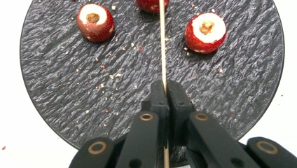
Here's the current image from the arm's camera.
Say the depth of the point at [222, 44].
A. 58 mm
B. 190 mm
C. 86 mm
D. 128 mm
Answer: D
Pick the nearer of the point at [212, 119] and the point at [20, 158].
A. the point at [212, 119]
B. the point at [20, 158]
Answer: A
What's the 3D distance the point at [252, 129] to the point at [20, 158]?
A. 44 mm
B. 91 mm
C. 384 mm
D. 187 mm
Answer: D
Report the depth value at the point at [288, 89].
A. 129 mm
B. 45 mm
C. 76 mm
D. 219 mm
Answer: A
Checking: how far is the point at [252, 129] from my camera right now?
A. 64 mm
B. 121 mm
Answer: B
